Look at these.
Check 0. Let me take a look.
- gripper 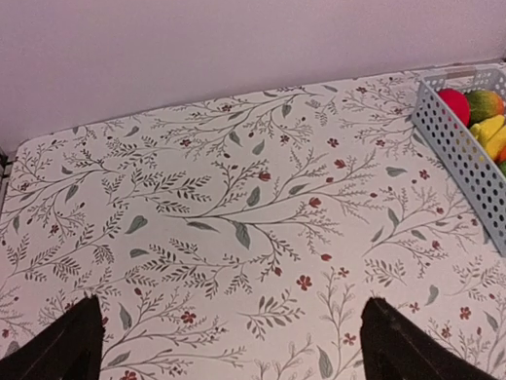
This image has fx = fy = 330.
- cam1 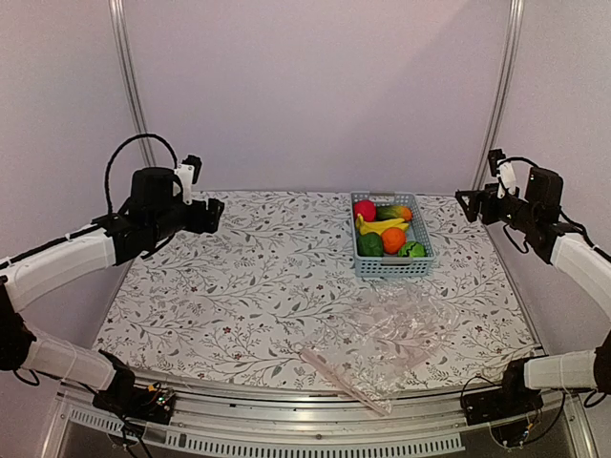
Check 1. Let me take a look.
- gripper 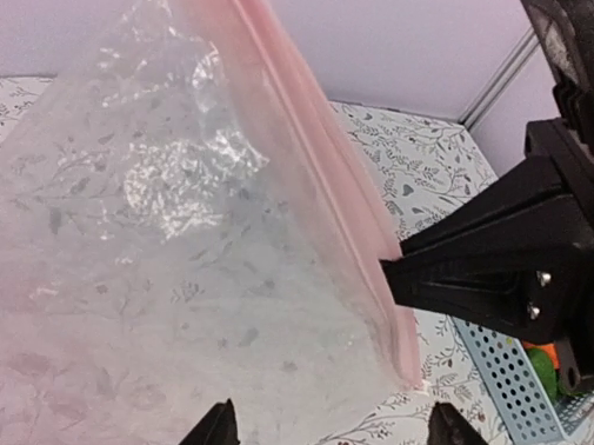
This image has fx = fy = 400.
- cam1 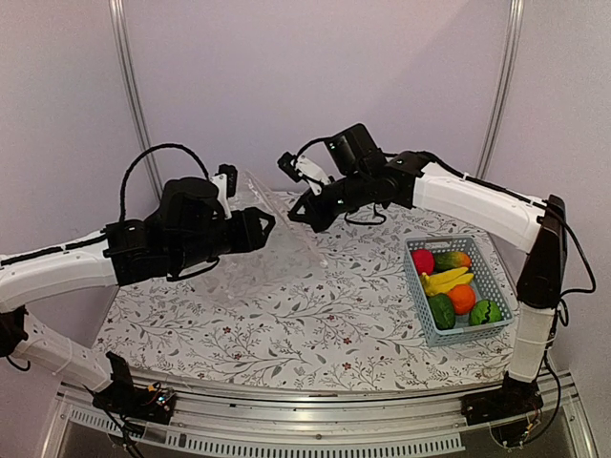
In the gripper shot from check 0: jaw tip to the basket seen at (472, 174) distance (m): 0.418
